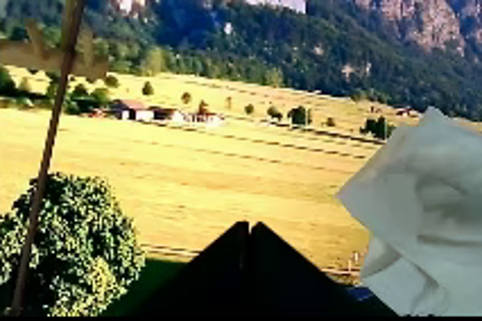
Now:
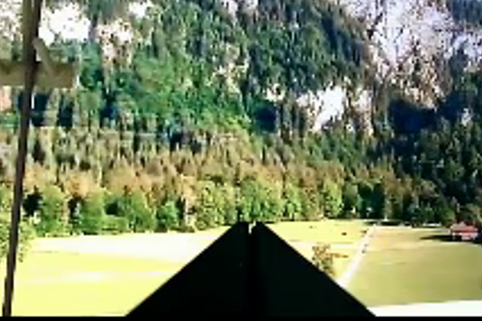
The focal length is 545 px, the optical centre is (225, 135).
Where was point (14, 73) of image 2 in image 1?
[53, 60]
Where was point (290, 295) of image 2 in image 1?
on the gripper
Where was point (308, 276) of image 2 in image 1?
on the gripper
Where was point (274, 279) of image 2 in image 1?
on the gripper
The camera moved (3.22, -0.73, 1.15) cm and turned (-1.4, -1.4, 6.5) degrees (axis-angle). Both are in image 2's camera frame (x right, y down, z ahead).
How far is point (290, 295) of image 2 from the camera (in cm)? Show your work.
Same point in image 1: it moves with the camera, so can't triangulate
Estimated depth ~ 11.1 cm
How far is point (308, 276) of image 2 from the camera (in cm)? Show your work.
Same point in image 1: it moves with the camera, so can't triangulate
Estimated depth ~ 12.0 cm
